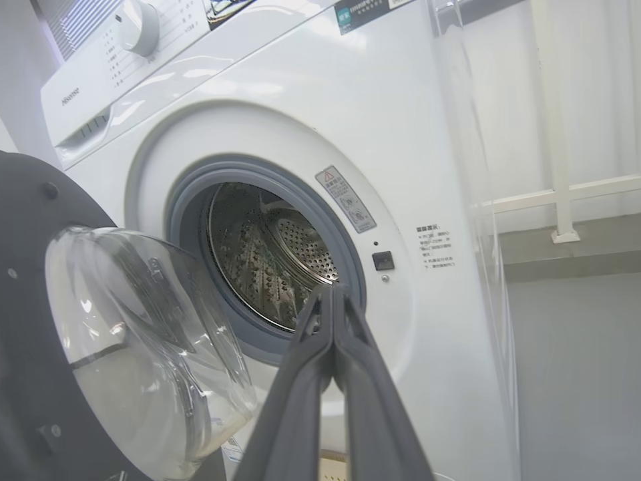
The estimated depth of the spot at pixel (448, 455) from the camera is 0.41 m.
The estimated depth of the spot at pixel (602, 296) from the camera is 0.82 m.
The estimated depth of the spot at pixel (383, 112) from the camera is 0.29 m.
The estimated depth of the spot at pixel (190, 192) from the camera is 0.43 m.
The estimated depth of the spot at pixel (437, 290) from the camera is 0.33 m.
The estimated depth of the spot at pixel (306, 91) from the camera is 0.31 m.
The 3D distance between the spot at pixel (602, 296) and the spot at pixel (43, 302) comes to 1.10 m.
From the viewpoint of this photo, the spot at pixel (43, 302) is 0.20 m away.
